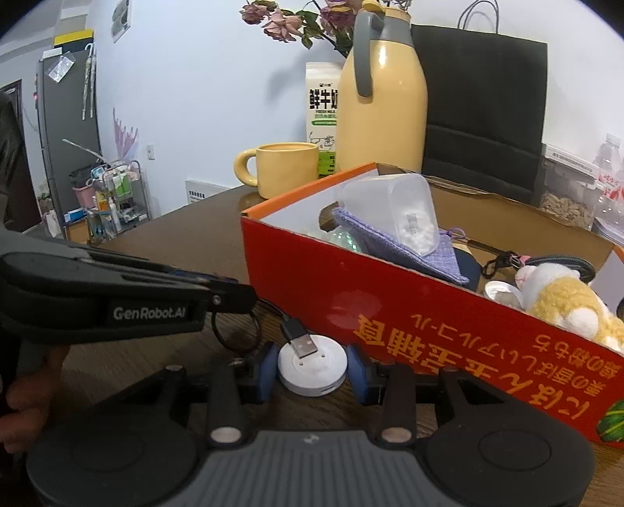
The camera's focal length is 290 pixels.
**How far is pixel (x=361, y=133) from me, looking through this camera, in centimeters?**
It's about 36.1 centimeters away.

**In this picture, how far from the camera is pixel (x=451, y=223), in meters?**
0.313 meters, roughly.

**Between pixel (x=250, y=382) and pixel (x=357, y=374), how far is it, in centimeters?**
Close to 4.2 centimeters.

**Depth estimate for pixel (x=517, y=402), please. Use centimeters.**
5.9 centimeters from the camera.

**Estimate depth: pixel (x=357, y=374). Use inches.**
It's roughly 4.3 inches from the lens.

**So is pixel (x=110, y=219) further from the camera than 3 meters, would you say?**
No.

